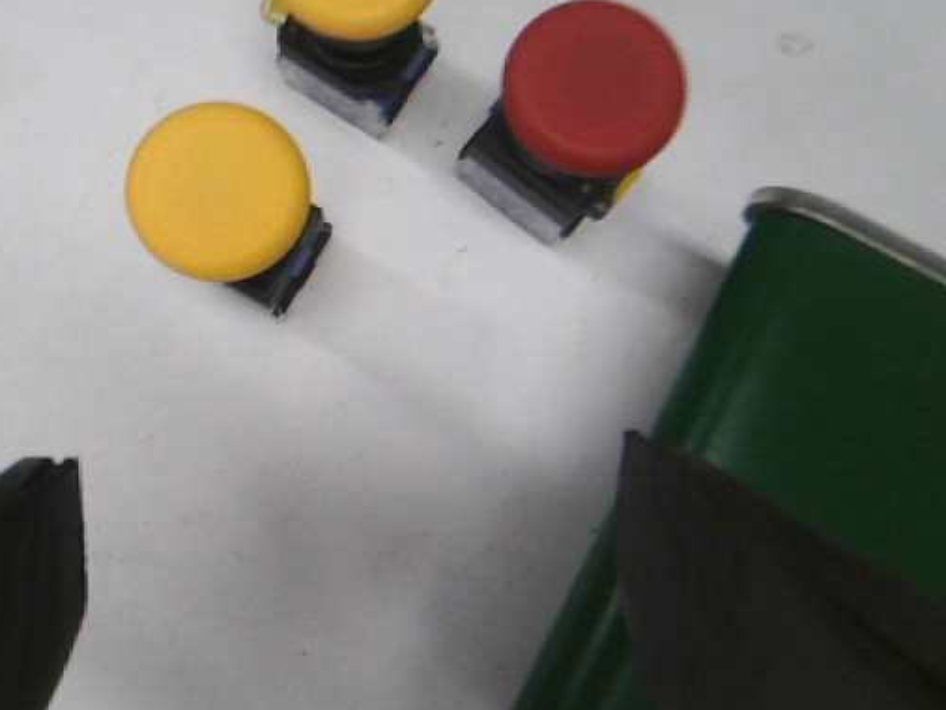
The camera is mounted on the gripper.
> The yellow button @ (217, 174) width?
3.7cm
